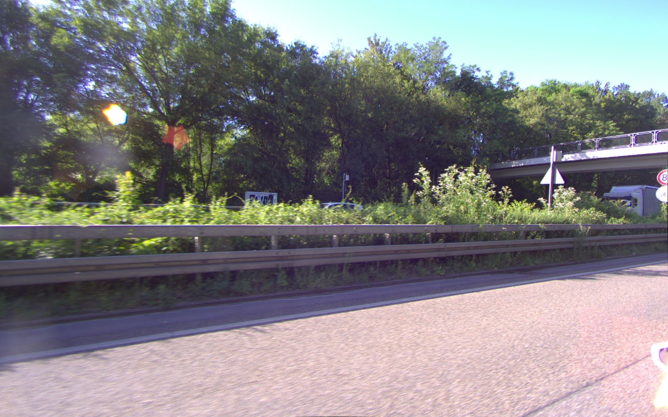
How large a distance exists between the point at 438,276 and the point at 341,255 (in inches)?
97.8

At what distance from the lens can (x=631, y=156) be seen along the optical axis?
26850mm

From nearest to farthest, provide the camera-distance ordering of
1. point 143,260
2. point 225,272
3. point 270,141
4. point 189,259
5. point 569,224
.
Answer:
point 143,260
point 189,259
point 225,272
point 569,224
point 270,141

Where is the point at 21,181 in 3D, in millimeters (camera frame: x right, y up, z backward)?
(-23072, 2059, -25035)

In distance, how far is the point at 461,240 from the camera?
335 inches

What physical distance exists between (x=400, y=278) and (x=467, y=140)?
26.7 meters

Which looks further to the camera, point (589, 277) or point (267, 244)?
point (589, 277)

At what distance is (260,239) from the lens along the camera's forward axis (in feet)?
22.2

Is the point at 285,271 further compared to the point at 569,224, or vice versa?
the point at 569,224

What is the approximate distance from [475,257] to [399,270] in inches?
104

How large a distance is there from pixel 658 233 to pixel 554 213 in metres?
7.07

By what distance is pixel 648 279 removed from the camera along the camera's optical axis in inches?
314

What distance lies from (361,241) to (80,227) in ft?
16.7

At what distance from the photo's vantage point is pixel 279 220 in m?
7.09

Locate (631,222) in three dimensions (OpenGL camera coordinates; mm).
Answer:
(12376, -471, -14349)

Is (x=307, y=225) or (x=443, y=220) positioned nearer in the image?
(x=307, y=225)

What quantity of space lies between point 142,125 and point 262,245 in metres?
17.3

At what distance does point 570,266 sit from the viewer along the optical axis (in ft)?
32.2

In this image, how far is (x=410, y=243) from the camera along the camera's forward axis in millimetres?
7621

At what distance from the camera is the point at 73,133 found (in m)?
24.2

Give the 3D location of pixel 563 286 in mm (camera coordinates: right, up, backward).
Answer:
(4676, -1496, -7070)

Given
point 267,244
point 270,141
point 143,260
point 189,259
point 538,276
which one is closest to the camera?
point 143,260

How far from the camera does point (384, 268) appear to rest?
293 inches
